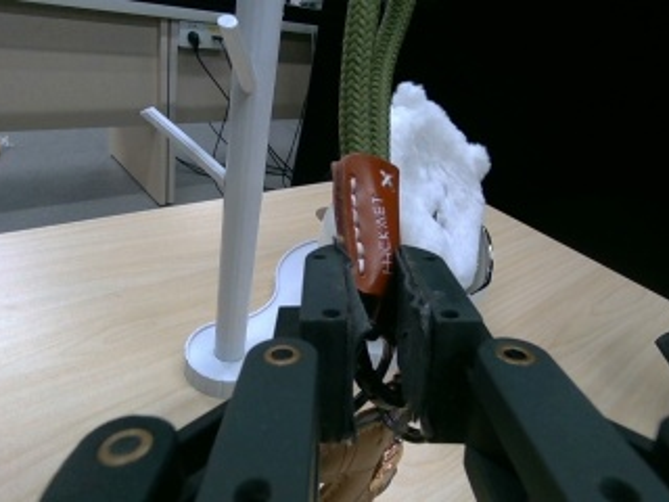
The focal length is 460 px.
The camera sees the white stand seen at 241,189 at a depth of 23.1 cm.
The distance between the camera and the spot at pixel 55,137 comes out to 203.1 cm.
Between the brown charm seen at 358,465 and the white plush toy seen at 440,199, the one lying at greater depth is the white plush toy.
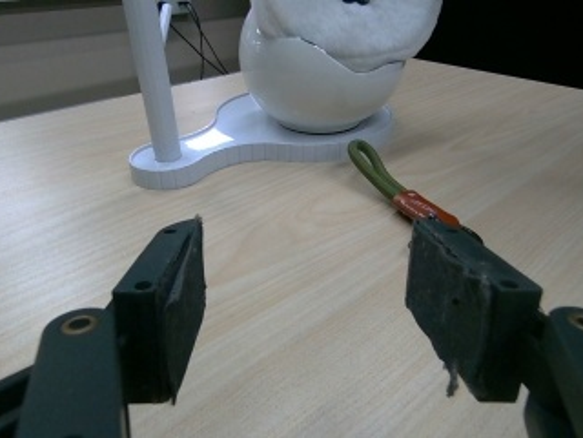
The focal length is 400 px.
The camera sees the keychain seen at 398,187 at a depth of 25.9 cm.
The distance between the camera and the white stand seen at 254,141 comes out to 31.0 cm.
Between the spot at pixel 225,347 and the spot at pixel 86,19, the one lying at greater depth is the spot at pixel 86,19.
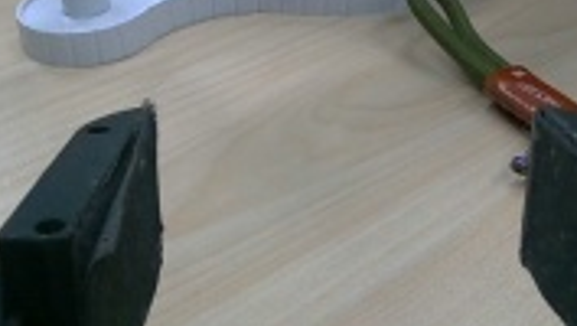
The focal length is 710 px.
The camera sees the spot at pixel 200,180 at a depth of 22.0 cm.
The distance between the camera and the spot at pixel 190,145 comes out to 23.5 cm.
Between the spot at pixel 363,239 and the spot at pixel 132,249, the one lying at greater depth is the spot at pixel 363,239.
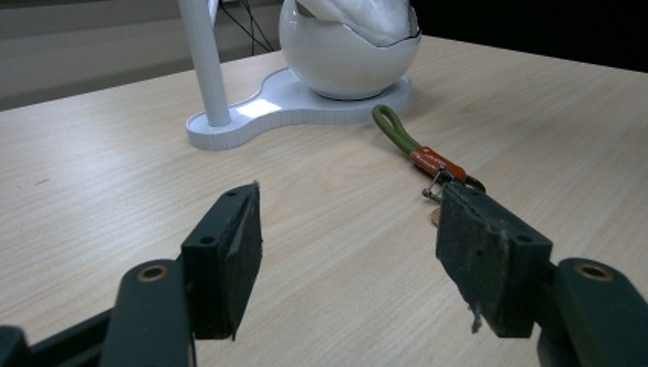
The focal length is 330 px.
The camera sees the bowl seen at 347,63 at a depth of 27.7 cm.
The distance between the camera and the spot at pixel 152,153 comes out to 26.9 cm.
Between the spot at pixel 462,161 and the spot at pixel 546,201, the one lying at greater depth is the spot at pixel 462,161.
